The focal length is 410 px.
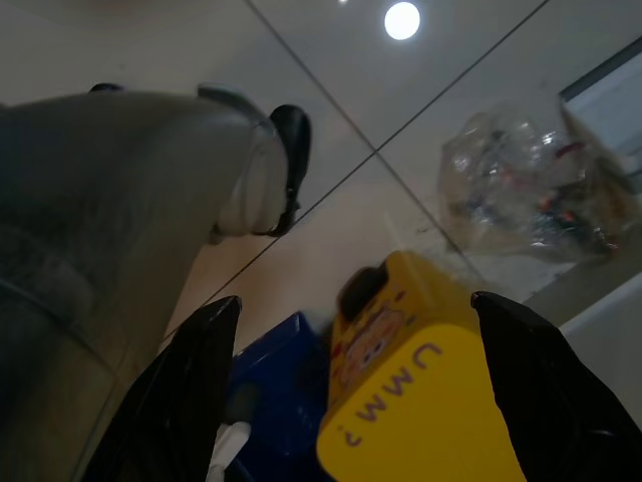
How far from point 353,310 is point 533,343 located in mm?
567

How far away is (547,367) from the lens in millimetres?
79

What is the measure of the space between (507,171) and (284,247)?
0.34m

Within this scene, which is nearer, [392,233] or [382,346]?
[382,346]

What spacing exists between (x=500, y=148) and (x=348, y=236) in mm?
253

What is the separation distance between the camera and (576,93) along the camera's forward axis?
0.55 meters

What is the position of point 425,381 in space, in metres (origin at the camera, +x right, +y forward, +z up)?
(0.105, 0.402, -0.150)

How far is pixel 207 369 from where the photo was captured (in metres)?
0.09

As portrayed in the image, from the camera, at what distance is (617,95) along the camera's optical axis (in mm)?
535

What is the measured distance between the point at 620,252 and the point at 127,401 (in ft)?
2.19

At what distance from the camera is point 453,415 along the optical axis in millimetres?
412

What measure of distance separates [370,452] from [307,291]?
0.941ft

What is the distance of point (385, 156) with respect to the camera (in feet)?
2.00

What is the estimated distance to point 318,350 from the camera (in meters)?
0.70

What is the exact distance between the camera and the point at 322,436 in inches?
16.80

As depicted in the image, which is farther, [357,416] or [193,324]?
[357,416]

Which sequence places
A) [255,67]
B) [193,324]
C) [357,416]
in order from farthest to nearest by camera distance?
[255,67]
[357,416]
[193,324]

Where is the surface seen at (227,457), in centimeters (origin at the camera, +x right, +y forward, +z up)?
(-14.9, 64.5, -36.5)

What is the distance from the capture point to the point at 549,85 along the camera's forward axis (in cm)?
54.9

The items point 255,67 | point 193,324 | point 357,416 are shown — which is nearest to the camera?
point 193,324

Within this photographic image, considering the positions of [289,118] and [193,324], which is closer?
[193,324]

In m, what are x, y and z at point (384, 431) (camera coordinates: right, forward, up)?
(0.067, 0.423, -0.211)

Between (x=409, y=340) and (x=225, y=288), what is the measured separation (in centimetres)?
37.0
